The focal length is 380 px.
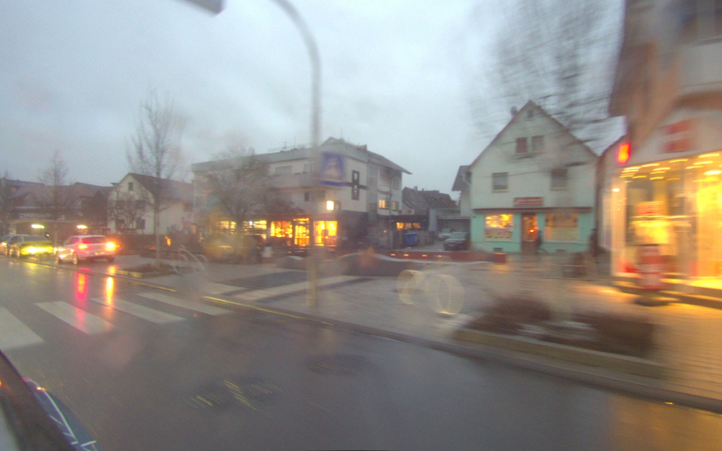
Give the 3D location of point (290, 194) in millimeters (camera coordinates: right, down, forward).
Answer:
(-6890, -3053, 40070)

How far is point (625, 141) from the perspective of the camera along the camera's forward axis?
24.7 meters

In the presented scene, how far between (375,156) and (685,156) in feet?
20.3

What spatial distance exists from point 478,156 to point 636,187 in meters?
20.4

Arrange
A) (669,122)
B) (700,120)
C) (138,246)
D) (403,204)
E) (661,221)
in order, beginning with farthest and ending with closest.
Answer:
(403,204) > (138,246) > (661,221) > (669,122) > (700,120)

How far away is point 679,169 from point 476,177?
67.7 ft

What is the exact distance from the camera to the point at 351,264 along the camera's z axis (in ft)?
39.7

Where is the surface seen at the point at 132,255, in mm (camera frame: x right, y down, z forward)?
(-15443, 2066, 26029)

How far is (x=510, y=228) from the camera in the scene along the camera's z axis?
92.4ft

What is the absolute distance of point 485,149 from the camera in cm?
2863

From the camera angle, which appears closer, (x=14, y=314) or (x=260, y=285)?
(x=14, y=314)

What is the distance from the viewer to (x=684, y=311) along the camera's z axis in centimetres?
686

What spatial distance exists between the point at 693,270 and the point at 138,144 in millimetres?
17380

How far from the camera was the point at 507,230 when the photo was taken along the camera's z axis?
92.6 feet

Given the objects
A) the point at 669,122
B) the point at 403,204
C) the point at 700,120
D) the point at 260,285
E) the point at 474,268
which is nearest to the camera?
the point at 700,120

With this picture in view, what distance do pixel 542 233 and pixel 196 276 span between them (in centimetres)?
2256

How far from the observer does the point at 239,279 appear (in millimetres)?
12482

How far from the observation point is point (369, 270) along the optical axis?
11902 millimetres

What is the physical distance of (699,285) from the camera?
7.30 metres

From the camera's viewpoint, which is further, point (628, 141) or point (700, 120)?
point (628, 141)

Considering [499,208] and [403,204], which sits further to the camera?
[403,204]

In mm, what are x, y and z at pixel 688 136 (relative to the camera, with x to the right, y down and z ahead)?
(6471, -1647, 7289)

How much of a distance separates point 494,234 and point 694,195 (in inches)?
856
